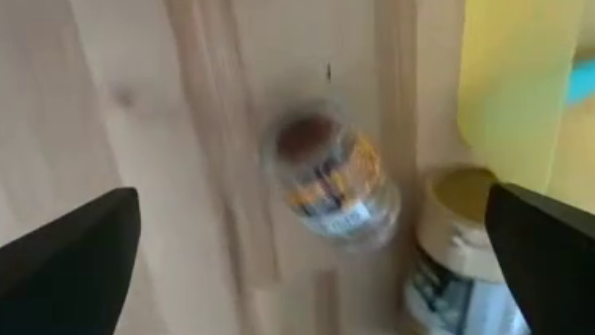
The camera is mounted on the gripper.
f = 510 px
distance from the small jar at [331, 187] to point [184, 119] is roughly 6.4 cm
Measured point to point, point [290, 56] and point [366, 150] are 4.8 cm apart.
Looking at point [67, 310] and point [290, 56], what sits nearer the lens is point [67, 310].
Between point [352, 332] and the small jar at [331, 187], the object deeper in the scene is point [352, 332].
Point [87, 22] lies at roughly 17.4 cm from the camera.
The depth of point [184, 119] is 20.2 cm.
